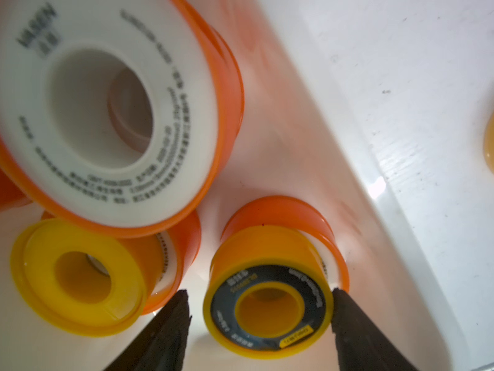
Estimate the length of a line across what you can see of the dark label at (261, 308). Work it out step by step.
True size ≈ 4.7 cm
Edges: (210, 308), (325, 308)
Apparent size = 325 - 210 = 115 px
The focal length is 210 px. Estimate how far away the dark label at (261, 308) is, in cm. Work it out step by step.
Depth = focal length · true size / apparent size = 210 · 4.7 / 115 = 8.6 cm
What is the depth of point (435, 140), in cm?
10.8
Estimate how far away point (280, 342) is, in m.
0.09
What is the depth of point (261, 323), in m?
0.09
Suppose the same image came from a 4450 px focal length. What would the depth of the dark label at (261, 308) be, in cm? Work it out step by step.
Depth = focal length · true size / apparent size = 4450 · 4.7 / 115 = 181.9 cm
